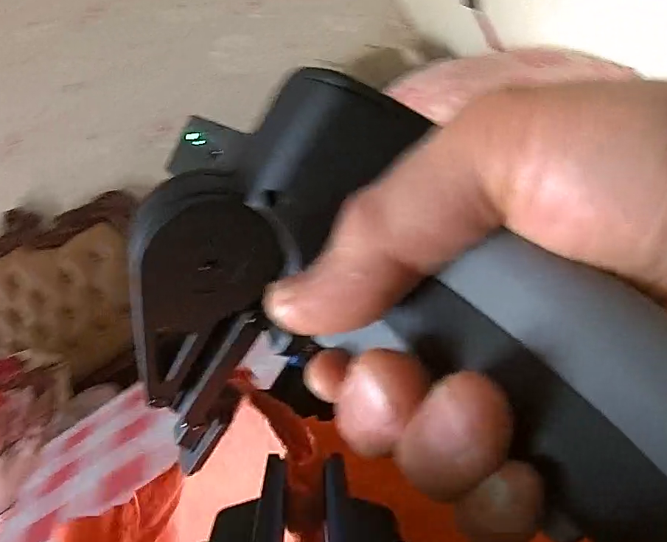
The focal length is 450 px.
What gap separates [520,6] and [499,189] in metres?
1.423

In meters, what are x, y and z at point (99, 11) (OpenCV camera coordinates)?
(-0.884, -1.087, 1.423)

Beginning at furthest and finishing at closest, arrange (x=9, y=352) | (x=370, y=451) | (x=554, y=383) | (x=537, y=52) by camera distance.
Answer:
(x=9, y=352), (x=537, y=52), (x=370, y=451), (x=554, y=383)

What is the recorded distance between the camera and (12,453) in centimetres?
96.6

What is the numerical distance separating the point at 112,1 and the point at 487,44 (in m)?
1.401

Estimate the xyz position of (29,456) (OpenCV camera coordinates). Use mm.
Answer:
(-854, 482, 984)

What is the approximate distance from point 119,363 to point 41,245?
538mm

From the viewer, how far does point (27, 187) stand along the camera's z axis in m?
1.446

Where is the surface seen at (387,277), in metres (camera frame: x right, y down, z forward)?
(0.011, 0.001, 0.092)

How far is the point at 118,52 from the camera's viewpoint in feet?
4.826

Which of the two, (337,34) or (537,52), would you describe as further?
(337,34)

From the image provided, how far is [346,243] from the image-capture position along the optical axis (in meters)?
0.094

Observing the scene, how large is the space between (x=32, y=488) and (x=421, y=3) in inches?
74.48

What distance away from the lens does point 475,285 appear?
0.084 metres

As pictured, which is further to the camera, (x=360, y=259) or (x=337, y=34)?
(x=337, y=34)

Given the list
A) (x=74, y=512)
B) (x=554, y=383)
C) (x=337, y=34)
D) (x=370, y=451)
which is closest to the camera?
(x=554, y=383)

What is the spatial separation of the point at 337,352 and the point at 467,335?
4.2cm

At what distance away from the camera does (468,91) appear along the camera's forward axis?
0.991m

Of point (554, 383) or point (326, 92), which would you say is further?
point (326, 92)

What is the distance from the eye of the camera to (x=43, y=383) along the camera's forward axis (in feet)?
3.976

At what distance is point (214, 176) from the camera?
4.25 inches

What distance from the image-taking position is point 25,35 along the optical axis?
1.357 meters

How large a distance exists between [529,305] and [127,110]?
175.7cm
